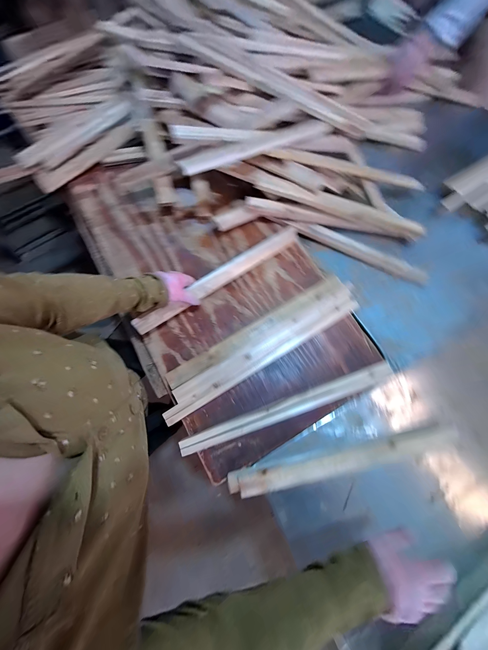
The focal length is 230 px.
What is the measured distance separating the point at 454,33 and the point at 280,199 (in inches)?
31.78

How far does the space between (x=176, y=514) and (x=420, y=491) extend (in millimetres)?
1049

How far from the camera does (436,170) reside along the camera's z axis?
76.6 cm

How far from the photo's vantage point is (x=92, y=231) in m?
0.70

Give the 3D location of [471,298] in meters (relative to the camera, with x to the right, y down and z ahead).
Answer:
(0.643, -0.075, 0.659)

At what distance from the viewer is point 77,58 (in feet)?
2.78

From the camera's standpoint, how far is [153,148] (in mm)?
651

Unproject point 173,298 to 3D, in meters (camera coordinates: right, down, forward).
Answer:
(-0.159, -0.060, 0.526)

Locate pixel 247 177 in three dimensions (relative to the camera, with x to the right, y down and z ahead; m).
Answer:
(0.010, -0.399, 0.633)

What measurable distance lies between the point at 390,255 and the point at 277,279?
1.108 ft

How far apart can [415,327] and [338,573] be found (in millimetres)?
636

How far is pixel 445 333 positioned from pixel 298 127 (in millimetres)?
706

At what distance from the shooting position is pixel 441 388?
60.7 cm

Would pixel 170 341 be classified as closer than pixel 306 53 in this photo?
Yes

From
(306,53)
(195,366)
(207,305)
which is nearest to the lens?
(195,366)

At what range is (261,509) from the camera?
1.11m

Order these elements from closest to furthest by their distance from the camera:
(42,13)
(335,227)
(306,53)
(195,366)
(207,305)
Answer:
(195,366)
(207,305)
(335,227)
(306,53)
(42,13)

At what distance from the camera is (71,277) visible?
0.38 meters

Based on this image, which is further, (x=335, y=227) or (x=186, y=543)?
(x=186, y=543)

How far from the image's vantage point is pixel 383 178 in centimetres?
66.2

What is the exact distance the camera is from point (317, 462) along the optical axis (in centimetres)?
51.0

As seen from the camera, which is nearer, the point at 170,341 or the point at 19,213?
the point at 170,341

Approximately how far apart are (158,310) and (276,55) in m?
0.88
